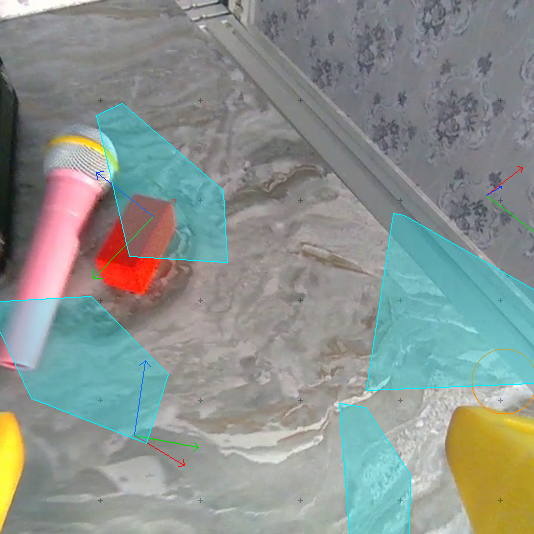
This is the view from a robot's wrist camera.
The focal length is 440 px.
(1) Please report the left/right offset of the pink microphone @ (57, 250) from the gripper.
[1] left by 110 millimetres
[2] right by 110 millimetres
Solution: 1
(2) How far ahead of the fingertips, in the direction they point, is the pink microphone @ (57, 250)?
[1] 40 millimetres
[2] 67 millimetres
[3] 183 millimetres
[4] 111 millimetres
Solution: 3
